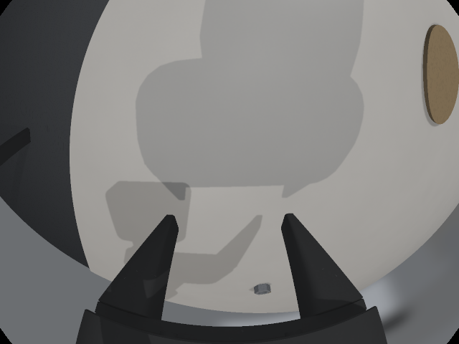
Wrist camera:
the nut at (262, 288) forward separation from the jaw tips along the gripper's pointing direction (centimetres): 1.2
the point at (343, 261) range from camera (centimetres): 17.6
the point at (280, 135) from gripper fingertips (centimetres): 5.2
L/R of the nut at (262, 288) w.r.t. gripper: right
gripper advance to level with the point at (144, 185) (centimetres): 1.7
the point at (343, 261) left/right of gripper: right
